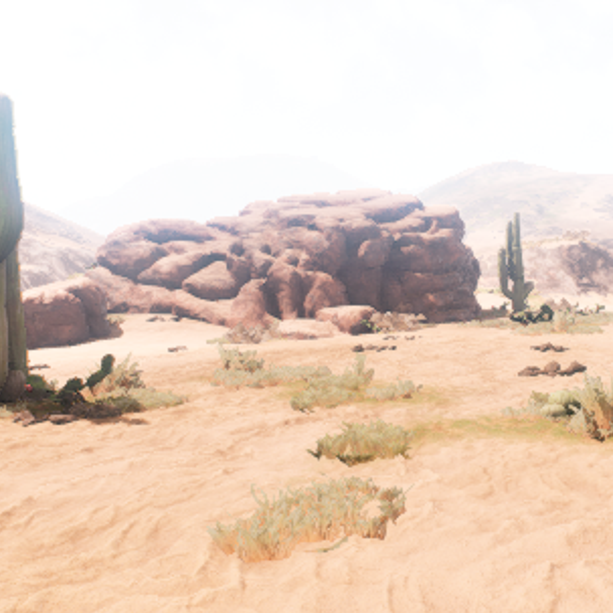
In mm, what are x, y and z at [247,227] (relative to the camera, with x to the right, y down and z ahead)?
(-1720, -2534, 21165)

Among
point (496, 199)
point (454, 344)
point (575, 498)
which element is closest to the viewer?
point (575, 498)

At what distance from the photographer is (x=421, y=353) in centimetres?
983

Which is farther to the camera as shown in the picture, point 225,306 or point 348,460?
point 225,306

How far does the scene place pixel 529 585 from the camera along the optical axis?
2085 millimetres

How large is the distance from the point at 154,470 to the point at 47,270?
49.6 meters

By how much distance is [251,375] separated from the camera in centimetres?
782

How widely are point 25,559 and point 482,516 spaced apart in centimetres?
189

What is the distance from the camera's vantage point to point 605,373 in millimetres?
6642

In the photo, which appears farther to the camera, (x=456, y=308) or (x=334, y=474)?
(x=456, y=308)

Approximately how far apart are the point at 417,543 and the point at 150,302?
57.1 feet

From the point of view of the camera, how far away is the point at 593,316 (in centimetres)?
1570

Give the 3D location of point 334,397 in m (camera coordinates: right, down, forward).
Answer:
(0.30, 0.84, 6.07)

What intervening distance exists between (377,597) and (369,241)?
53.6ft

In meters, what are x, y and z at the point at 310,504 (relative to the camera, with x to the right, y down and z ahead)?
(0.04, 0.84, 2.81)

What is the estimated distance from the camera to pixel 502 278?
21124mm

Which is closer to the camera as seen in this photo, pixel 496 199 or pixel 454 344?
pixel 454 344

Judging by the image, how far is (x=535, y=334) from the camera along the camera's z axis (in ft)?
39.5

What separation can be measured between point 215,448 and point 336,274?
1381 centimetres

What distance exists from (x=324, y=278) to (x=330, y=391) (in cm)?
1168

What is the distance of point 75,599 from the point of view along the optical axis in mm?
2398

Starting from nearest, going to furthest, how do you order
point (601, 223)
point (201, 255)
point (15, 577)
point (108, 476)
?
point (15, 577) → point (108, 476) → point (201, 255) → point (601, 223)

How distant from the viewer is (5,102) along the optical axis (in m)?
6.75
